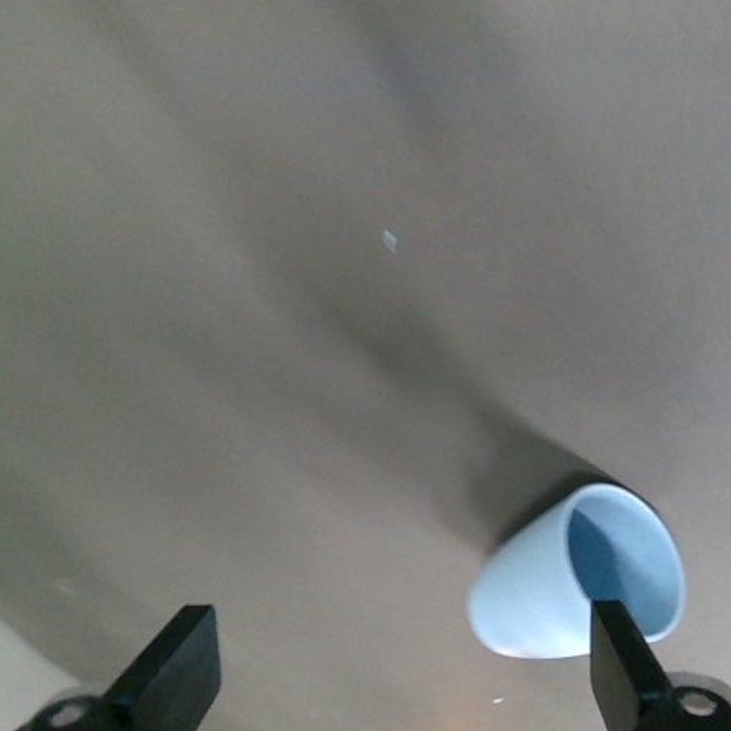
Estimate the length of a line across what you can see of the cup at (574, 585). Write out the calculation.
True span ≈ 7.1 cm
Edge pixels: (558, 502), (587, 653)
Span in pixels = √((587 - 558)² + (653 - 502)²) = 154 px
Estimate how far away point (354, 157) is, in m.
0.25
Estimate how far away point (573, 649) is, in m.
0.31
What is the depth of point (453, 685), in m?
0.51
